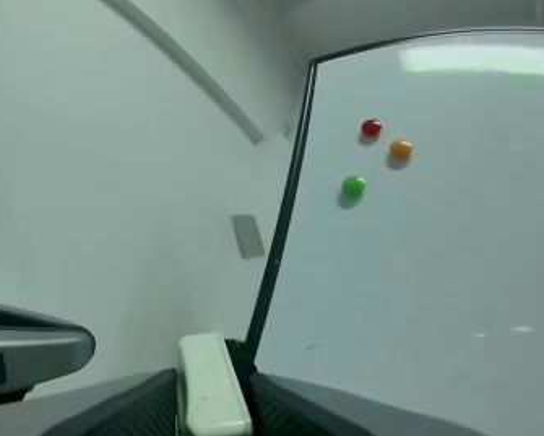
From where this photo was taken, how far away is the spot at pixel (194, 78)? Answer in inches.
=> 42
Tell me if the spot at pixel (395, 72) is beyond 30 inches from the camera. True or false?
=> False
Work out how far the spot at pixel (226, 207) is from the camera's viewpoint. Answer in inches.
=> 46
